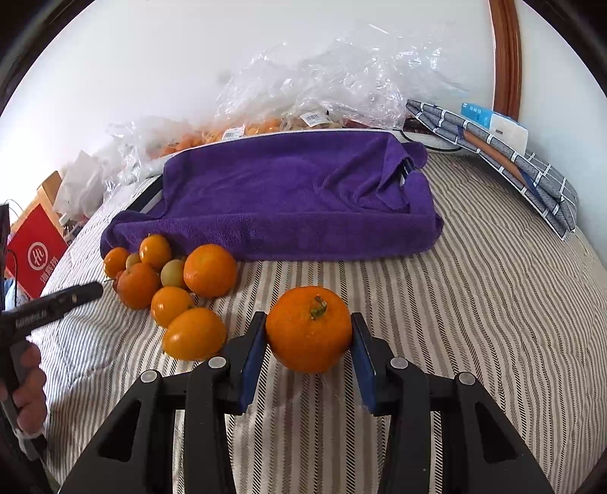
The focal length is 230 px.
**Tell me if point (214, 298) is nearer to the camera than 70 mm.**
No.

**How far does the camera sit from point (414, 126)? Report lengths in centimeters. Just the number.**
32.9

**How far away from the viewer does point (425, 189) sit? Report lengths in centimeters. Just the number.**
17.4

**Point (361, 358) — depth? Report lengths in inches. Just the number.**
3.3

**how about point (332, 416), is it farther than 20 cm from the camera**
No.

